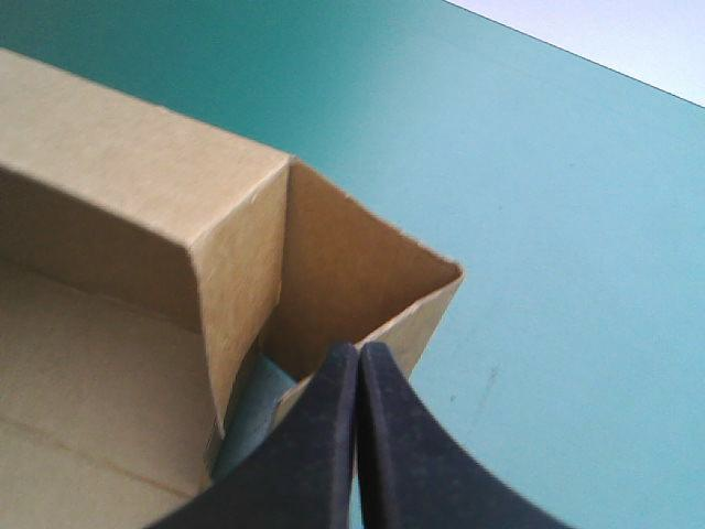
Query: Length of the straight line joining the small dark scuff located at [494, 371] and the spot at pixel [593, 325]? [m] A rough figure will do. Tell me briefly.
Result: Just about 0.10 meters.
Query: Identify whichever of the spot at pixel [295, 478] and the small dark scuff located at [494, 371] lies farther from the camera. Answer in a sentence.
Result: The farther one is the small dark scuff located at [494, 371].
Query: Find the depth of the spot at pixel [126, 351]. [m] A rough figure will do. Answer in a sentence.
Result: I'd estimate 0.38 meters.
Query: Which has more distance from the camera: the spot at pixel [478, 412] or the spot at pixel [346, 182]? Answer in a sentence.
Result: The spot at pixel [346, 182] is farther.
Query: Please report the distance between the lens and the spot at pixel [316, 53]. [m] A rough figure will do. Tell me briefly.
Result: Maybe 0.54 meters.
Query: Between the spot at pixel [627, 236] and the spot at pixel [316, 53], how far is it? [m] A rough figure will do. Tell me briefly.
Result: Estimated: 0.34 meters.
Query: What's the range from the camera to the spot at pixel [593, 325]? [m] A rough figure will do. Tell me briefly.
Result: About 0.45 meters from the camera.
